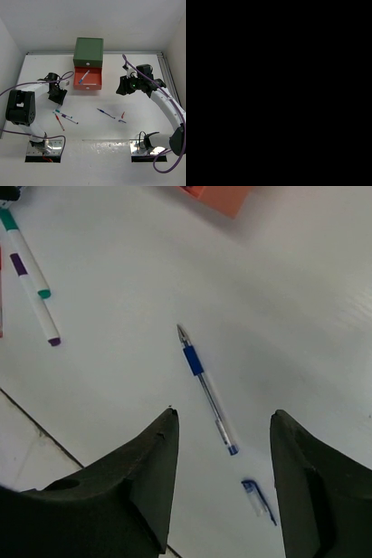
Tell me the sideways offset of the blue pen near (204,386) relative to the end effector.
Roughly 2 cm left for the blue pen near (204,386).
Is the blue pen near (204,386) still farther away than 30 cm along the line the tool tip is pointing?
No
